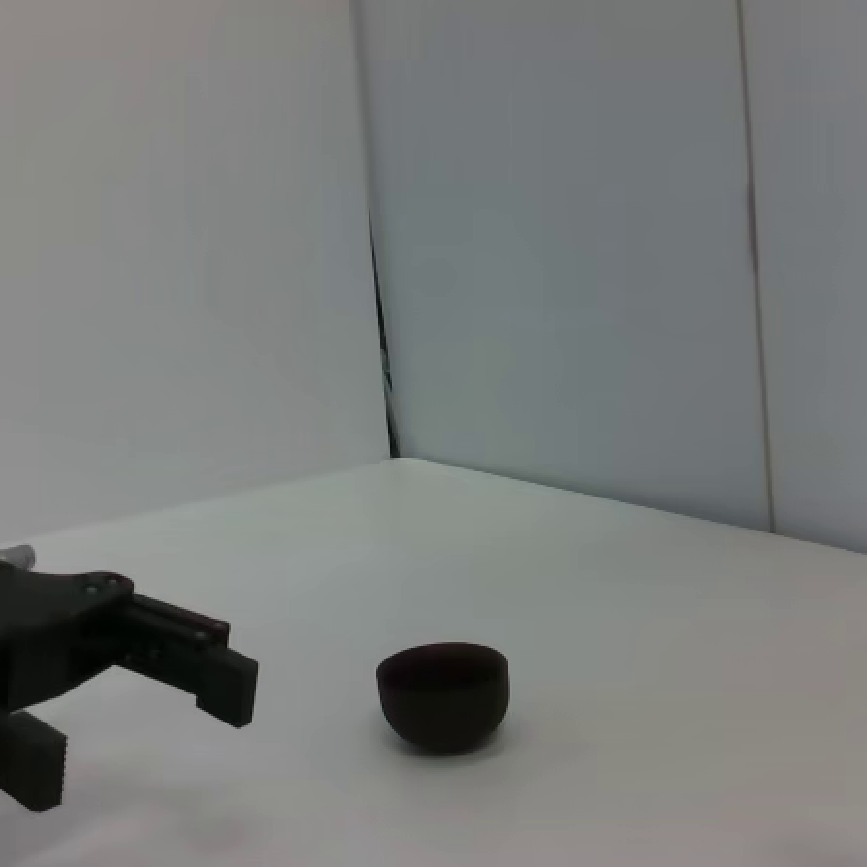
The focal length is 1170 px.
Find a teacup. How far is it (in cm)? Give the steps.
Pixel: (443, 691)
Endpoints: (381, 698), (509, 698)
Size in the image = 509 − 381 = 128 px
Real size ≈ 4.9 cm
Depth = focal length × real size ÷ size in the image = 1170 × 4.9 ÷ 128 = 44.8 cm
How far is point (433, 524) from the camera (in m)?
0.795
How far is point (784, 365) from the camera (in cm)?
67.1
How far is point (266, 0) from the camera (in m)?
0.899
